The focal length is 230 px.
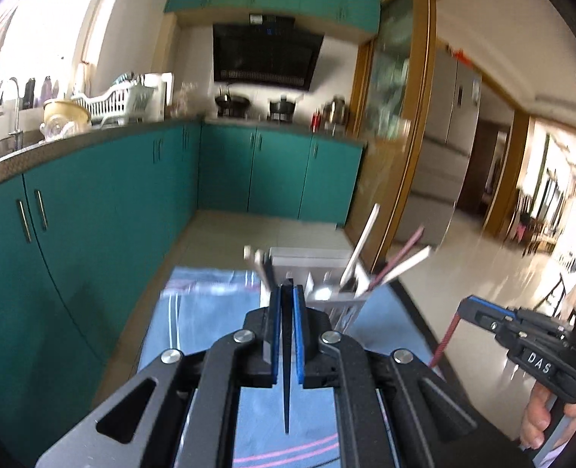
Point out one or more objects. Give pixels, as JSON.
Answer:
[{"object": "thin dark chopstick", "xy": [286, 371]}]

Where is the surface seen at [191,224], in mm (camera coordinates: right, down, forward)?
(-720, -68, 1651)

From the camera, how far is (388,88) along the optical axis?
4.467 feet

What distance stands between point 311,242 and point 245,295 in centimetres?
132.0

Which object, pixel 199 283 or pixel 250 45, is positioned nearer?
pixel 199 283

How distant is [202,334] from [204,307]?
2.46 inches

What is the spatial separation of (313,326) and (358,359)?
28mm

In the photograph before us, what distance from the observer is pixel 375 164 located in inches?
61.57

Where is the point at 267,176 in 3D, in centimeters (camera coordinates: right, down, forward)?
(-15.5, -44.1, 177.2)

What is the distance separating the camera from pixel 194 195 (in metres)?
1.666

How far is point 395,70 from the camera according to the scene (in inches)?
48.61

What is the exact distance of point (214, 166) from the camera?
1.688 m

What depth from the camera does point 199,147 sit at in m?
1.598

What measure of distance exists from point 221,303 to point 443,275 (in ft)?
6.211

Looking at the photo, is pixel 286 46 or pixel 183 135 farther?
pixel 286 46

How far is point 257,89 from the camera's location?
6.056ft

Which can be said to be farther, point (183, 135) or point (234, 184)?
point (234, 184)

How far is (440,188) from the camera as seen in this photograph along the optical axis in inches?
68.59
